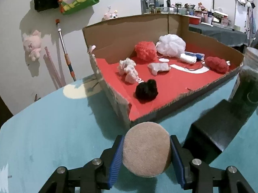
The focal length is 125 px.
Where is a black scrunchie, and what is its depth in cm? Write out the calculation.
Location: (146, 90)
Opposite edges: (134, 93), (157, 89)
Size in pixels = sqrt((157 - 134)^2 + (93 - 89)^2) = 23 px
True size: about 4.0 cm
Depth = focal length * true size / size in pixels = 125 * 4.0 / 23 = 21.7 cm
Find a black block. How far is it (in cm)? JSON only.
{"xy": [213, 128], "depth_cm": 10.3}
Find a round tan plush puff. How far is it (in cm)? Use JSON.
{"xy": [146, 148], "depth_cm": 10.2}
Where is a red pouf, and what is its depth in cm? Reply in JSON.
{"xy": [146, 50], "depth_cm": 31.0}
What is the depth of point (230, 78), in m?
0.278
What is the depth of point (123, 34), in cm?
31.2
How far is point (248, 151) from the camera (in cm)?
13.8
